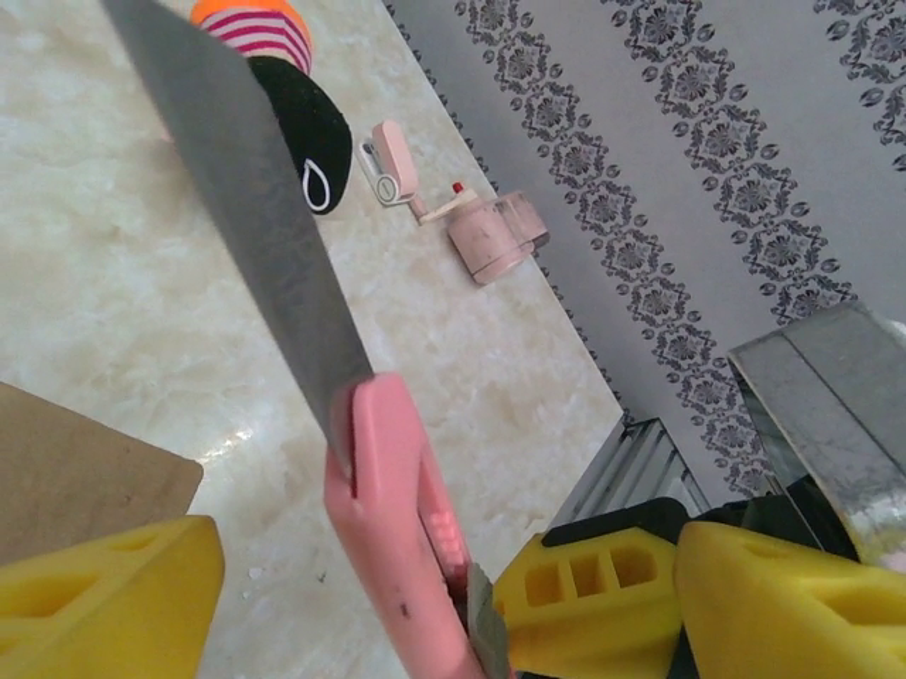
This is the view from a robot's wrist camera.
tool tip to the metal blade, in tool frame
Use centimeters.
2.3 cm left, 6.9 cm up and 1.2 cm back, gripper frame.

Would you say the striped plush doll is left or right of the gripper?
Left, no doubt.

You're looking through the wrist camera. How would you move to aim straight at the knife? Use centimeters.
Correction is 0.8 cm left and 2.1 cm up.

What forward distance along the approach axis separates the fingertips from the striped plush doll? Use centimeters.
The striped plush doll: 35.7 cm.

